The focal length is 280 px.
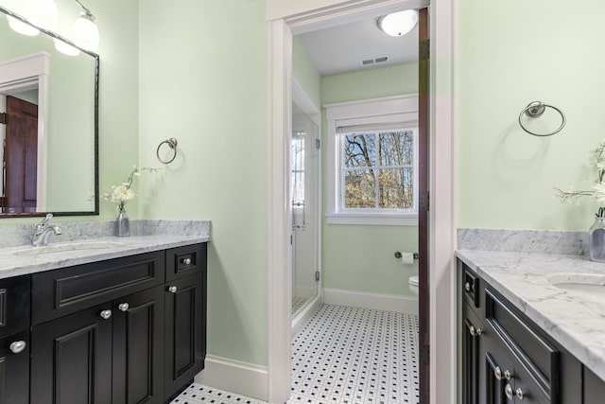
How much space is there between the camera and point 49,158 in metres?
1.44

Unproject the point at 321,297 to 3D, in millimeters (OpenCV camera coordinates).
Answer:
(210, 1032, 3076)

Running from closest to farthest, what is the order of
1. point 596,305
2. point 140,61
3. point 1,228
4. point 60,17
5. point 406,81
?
1. point 596,305
2. point 1,228
3. point 60,17
4. point 140,61
5. point 406,81

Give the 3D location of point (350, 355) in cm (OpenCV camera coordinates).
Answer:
(34, 109, 203)

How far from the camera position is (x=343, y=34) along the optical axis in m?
2.35

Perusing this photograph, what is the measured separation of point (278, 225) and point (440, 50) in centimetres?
117

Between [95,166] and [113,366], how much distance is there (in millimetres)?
1102

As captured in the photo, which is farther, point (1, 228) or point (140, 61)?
point (140, 61)

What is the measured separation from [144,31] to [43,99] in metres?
0.82

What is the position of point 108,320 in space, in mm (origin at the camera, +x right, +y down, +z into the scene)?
(-786, 478, 1150)

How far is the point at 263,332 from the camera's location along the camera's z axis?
1.62m

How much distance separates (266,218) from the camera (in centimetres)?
162

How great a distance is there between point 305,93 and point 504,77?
1.63 meters

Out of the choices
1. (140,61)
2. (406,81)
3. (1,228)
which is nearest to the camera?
(1,228)

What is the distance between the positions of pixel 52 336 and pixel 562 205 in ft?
6.56

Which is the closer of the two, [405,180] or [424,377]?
[424,377]

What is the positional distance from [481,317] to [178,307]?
1.39 meters

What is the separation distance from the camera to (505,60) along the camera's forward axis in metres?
1.26

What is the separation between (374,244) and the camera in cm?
293

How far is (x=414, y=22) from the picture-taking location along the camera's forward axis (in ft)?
6.99

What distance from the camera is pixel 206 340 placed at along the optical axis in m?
1.74

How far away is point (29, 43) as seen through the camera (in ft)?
4.48
